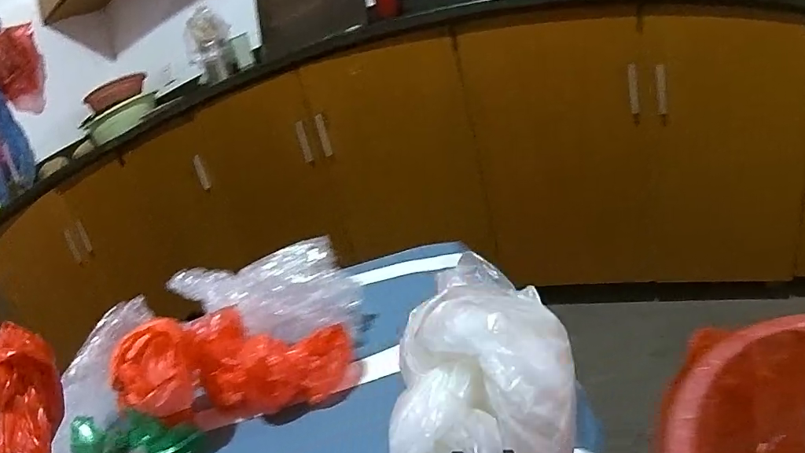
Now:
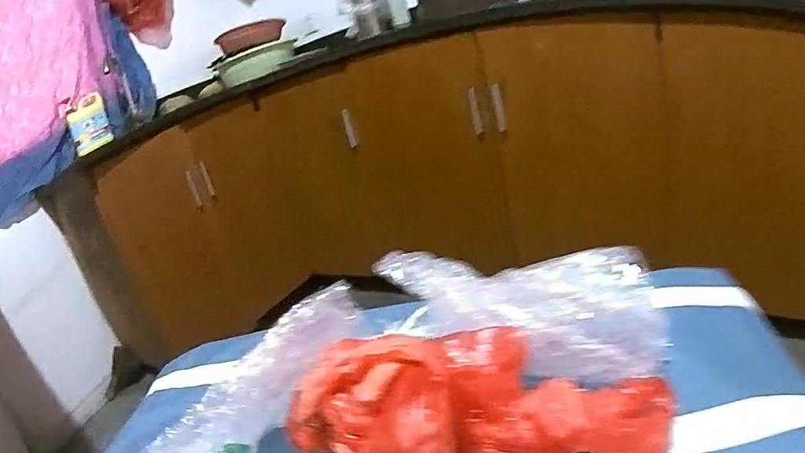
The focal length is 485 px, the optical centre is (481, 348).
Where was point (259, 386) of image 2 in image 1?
[92, 372]
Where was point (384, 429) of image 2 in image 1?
[142, 376]
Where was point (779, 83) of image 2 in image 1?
[574, 68]
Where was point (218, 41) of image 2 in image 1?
[87, 100]
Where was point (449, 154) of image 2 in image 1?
[289, 184]
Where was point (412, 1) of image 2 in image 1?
[255, 43]
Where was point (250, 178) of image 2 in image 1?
[122, 230]
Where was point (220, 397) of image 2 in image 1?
[65, 381]
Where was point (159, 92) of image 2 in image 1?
[37, 157]
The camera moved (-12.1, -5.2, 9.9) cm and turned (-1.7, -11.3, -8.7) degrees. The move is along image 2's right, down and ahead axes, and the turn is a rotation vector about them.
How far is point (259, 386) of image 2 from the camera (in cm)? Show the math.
Match in image 1: (92, 372)
Lens distortion: too large to triangulate
Estimated depth ~ 21.7 cm
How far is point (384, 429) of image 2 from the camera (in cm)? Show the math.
Match in image 1: (142, 376)
Lens distortion: too large to triangulate
Estimated depth ~ 19.2 cm
